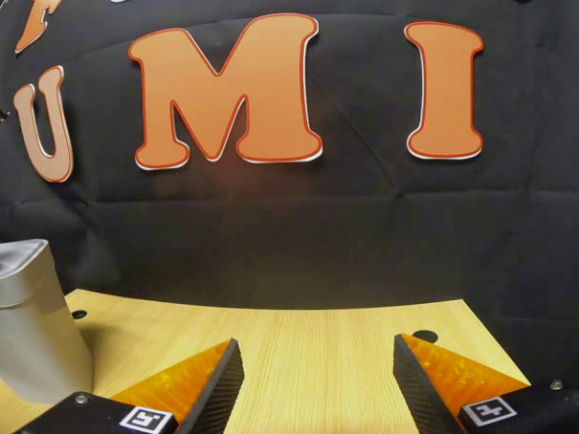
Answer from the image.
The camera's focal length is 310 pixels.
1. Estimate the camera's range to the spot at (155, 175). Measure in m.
0.56
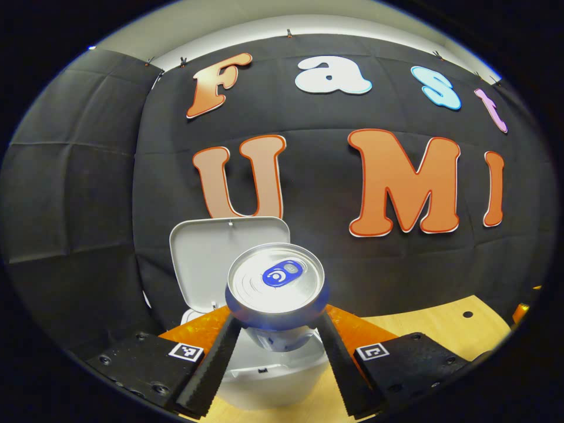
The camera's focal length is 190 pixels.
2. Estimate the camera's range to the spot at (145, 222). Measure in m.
0.60
